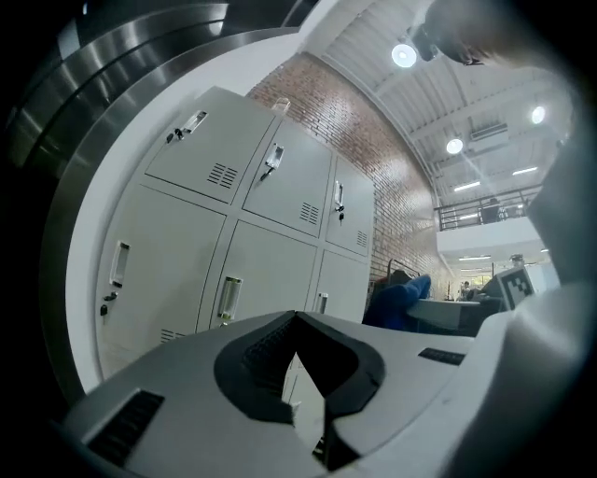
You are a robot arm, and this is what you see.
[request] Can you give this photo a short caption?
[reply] Grey lockers beside a brick wall
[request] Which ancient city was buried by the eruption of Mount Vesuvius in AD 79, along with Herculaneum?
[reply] Pompeii
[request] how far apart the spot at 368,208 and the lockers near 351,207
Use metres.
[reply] 0.142
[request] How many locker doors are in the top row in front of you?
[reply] Three
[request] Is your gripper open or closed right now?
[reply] Partly open
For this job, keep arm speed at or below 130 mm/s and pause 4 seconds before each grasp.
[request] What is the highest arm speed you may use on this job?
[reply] The highest arm speed I may use is 130 mm/s.
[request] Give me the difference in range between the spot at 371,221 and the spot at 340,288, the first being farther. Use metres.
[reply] 0.156
